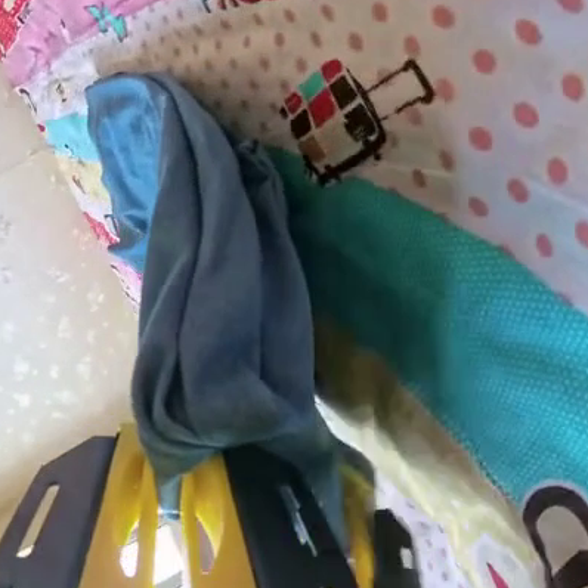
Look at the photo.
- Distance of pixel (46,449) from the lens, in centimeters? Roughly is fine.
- 163 centimeters.
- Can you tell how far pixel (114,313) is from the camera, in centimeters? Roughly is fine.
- 159 centimeters.
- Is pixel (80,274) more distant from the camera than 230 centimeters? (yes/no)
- No.
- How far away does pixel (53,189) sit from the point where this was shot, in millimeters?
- 1252 millimeters.
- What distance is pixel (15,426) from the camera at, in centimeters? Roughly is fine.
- 148 centimeters.
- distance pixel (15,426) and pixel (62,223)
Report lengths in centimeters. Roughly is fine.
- 95 centimeters.
